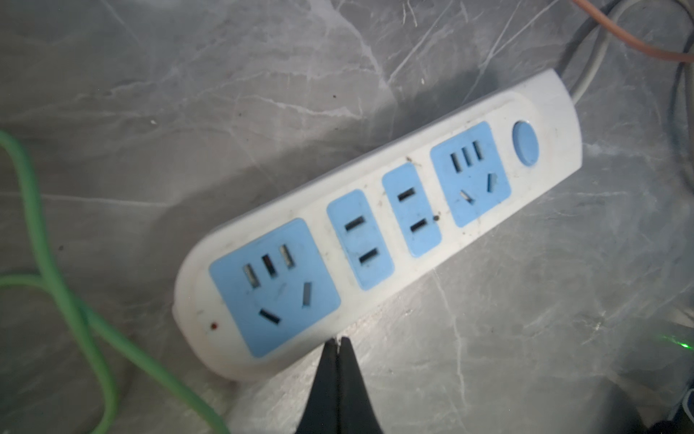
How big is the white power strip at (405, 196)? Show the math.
Actual size ~ 19.1 cm
Opposite edges: (187, 339), (566, 91)
Size in the image = sqrt((566 - 187)**2 + (339 - 91)**2) = 453 px
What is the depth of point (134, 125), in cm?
9.6
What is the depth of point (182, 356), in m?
0.10
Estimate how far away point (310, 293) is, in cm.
8.5
